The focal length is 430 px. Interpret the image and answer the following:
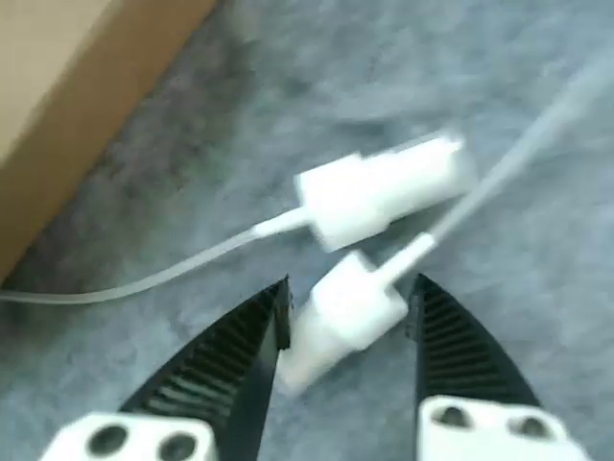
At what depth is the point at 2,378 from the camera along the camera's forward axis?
0.134m

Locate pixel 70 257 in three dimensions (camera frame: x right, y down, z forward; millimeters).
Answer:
(-70, 8, 129)

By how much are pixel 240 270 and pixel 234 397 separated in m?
0.047

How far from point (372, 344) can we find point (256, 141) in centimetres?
6.8

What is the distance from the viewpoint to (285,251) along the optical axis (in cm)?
12.6

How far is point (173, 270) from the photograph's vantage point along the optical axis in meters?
0.127

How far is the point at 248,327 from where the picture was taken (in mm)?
109

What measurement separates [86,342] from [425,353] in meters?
0.099

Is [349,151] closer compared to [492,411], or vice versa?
[492,411]

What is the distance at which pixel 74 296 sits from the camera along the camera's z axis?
5.11 inches

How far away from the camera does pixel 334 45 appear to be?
0.392 ft

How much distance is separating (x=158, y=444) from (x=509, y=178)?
0.107 meters

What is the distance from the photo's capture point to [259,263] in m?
0.127

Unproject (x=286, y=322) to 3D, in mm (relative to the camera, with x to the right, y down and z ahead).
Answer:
(-6, 25, 117)

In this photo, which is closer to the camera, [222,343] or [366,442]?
[222,343]

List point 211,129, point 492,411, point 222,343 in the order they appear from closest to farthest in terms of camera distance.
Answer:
point 492,411 → point 222,343 → point 211,129

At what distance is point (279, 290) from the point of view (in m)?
0.119

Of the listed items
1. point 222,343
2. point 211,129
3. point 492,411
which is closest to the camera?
point 492,411

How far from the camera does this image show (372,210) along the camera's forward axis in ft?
0.357

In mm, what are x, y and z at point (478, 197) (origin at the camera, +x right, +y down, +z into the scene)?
(48, -9, 121)

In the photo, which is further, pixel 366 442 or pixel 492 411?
pixel 366 442

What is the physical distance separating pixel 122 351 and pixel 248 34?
10.0 centimetres

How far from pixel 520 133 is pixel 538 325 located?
2.16 inches
